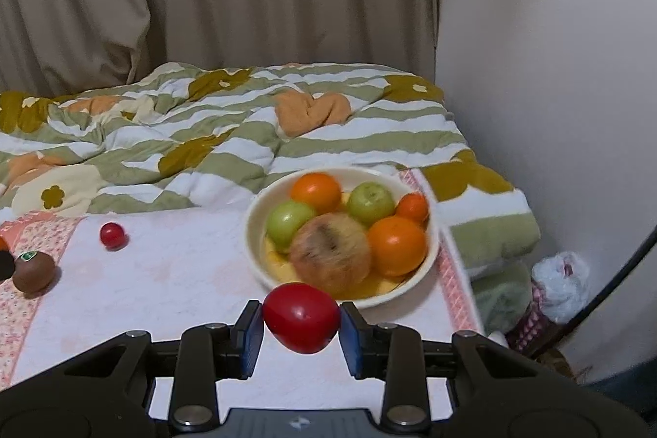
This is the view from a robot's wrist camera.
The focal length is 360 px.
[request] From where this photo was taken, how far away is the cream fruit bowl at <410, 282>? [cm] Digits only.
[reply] 30.3
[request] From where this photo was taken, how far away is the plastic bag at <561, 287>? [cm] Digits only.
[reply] 60.3
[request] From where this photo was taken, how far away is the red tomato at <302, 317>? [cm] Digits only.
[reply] 12.8
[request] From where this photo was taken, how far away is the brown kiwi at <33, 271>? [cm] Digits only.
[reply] 34.0
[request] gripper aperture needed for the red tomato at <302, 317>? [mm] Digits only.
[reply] 29
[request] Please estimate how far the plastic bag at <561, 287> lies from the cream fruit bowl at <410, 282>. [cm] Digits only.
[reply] 54.7
